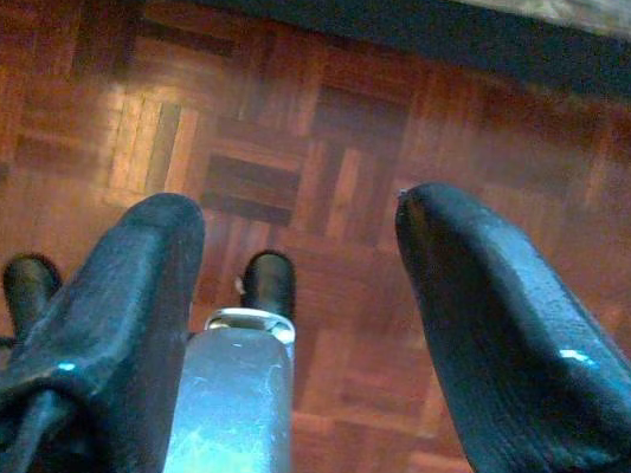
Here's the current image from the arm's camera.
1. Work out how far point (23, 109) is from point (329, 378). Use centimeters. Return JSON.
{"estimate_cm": 56.9}
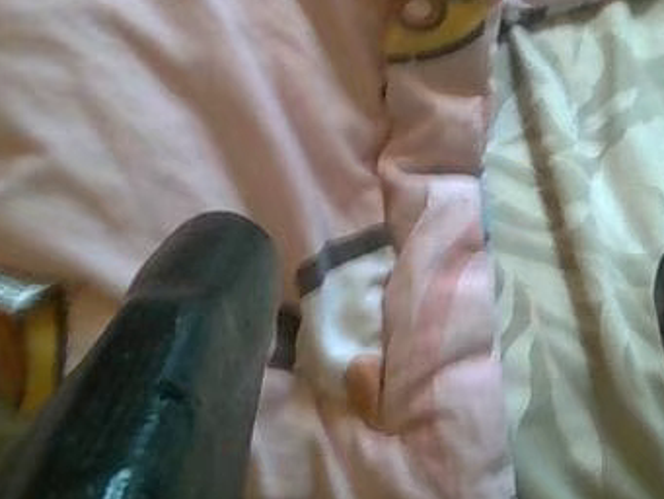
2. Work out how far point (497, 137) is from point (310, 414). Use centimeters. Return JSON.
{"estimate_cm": 14.9}
